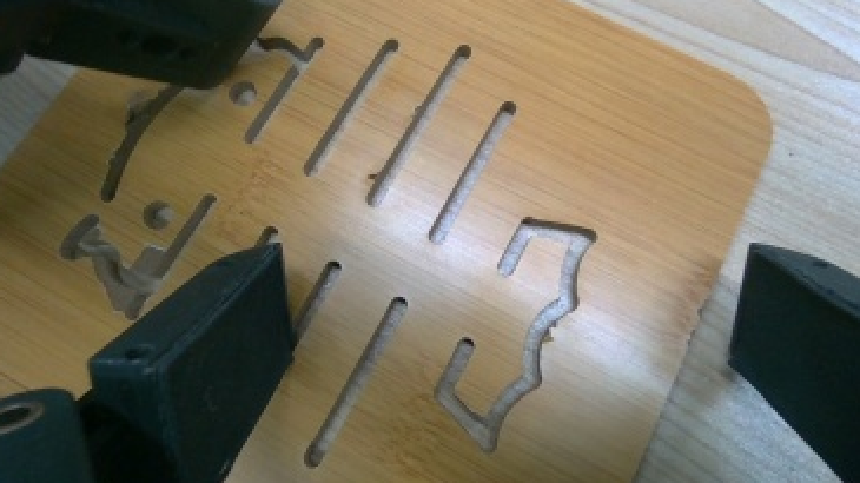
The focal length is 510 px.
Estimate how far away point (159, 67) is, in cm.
9.1
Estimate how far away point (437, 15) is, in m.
0.117
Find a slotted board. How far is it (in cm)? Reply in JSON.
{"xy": [630, 154], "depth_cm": 10.9}
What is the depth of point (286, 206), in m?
0.102
